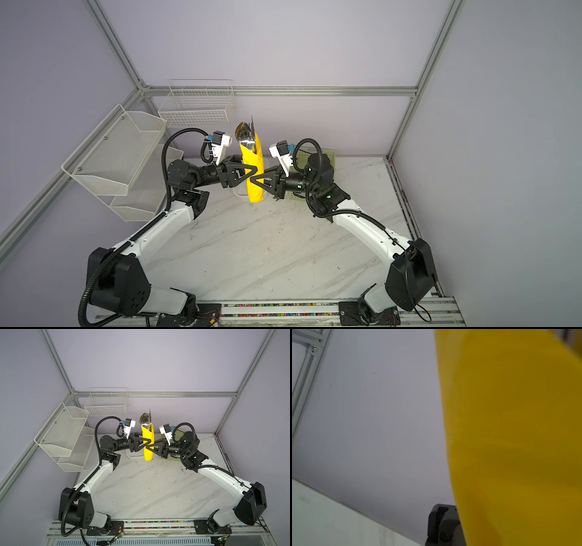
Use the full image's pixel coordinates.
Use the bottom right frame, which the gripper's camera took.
**i need the depth for the surface at (382,522)
(1) 82.6 centimetres (2) 21.5 centimetres (3) 11.0 centimetres (4) 42.2 centimetres**
1

**Estimate the camera's range to the surface at (311,512).
(1) 123.7 centimetres (2) 67.9 centimetres**
2

**Where along the depth axis is the surface at (351,487), counting from the camera?
(1) 217.1 centimetres (2) 133.1 centimetres (3) 81.6 centimetres**
3

**Please compare the surface at (317,533) and the surface at (374,340) and say which is nearer to the camera.
(1) the surface at (374,340) (2) the surface at (317,533)**
2

**What distance separates the surface at (411,425) from the camera?
(1) 151.9 centimetres (2) 75.3 centimetres (3) 306.3 centimetres**
2

**What's the spatial distance between the surface at (351,487) and the surface at (374,340)?
(1) 91.6 centimetres (2) 44.2 centimetres**
2

**The surface at (411,425) is how far from the surface at (311,512)?
(1) 59.3 centimetres (2) 35.3 centimetres**
2

**The surface at (409,527) — depth?
(1) 319.4 centimetres (2) 161.7 centimetres (3) 81.9 centimetres**
3

